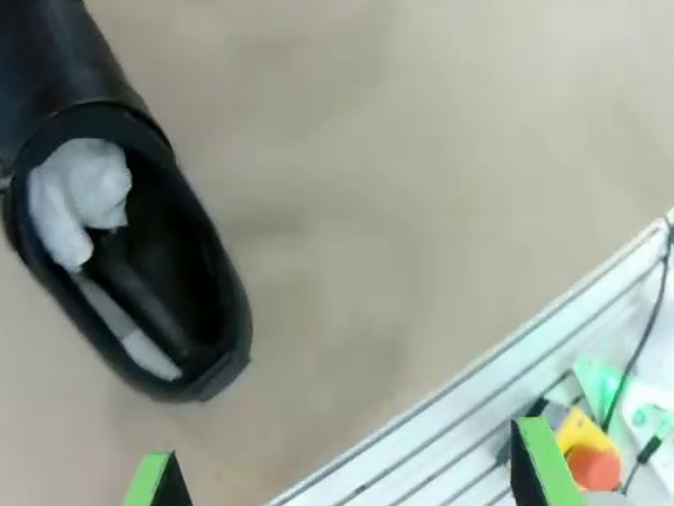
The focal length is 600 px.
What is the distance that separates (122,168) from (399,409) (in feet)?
0.689

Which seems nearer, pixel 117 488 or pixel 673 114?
pixel 117 488

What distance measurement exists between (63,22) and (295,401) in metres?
0.234

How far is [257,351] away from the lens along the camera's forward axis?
0.323 meters

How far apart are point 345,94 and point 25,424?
0.850 feet

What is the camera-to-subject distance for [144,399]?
30.4cm

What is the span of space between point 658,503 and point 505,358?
0.903ft

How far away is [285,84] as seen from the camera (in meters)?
0.331

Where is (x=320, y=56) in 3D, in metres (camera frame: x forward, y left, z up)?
(0.338, 0.010, 0.115)

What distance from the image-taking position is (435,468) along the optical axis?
0.501 metres

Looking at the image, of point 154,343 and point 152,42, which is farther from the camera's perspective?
point 152,42

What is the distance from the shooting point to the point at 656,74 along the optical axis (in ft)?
1.355

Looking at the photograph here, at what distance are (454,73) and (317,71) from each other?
0.089 metres

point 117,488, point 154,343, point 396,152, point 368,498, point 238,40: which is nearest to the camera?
point 154,343

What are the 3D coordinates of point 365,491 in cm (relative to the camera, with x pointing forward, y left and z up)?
(48.5, -2.4, -20.5)

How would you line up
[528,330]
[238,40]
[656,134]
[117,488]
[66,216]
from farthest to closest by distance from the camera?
[528,330] > [656,134] > [238,40] > [117,488] > [66,216]

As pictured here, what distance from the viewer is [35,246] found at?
0.730 ft

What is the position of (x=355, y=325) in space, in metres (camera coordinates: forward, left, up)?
(0.339, -0.010, -0.041)

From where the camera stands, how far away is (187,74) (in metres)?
0.316

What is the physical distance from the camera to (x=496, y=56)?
0.371 m

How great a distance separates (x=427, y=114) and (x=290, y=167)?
0.301 ft

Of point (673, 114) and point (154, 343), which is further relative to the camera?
point (673, 114)

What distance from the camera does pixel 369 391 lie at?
1.117 feet
